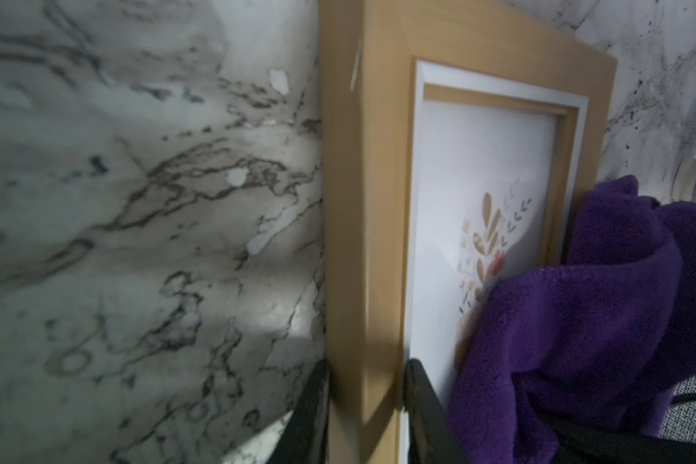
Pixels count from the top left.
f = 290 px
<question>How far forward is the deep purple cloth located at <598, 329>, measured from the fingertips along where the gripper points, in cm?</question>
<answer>1.5 cm</answer>
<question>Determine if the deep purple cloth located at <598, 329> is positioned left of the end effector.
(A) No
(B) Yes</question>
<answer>A</answer>
